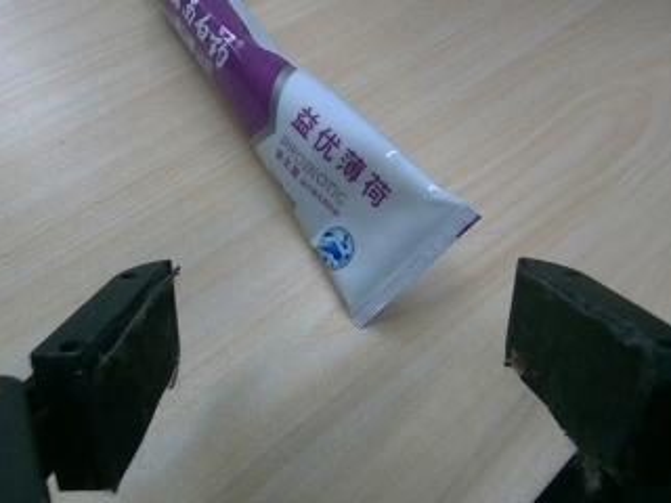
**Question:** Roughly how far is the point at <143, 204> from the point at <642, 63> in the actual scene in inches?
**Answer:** 8.7 inches.

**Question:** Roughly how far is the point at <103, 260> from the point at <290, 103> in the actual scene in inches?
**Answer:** 3.0 inches.

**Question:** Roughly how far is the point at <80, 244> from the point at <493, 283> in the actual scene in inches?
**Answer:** 5.2 inches.

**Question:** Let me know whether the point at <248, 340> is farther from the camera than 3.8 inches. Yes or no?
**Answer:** Yes.

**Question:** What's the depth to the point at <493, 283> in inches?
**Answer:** 5.8 inches.

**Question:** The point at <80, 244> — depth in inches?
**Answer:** 5.6 inches.

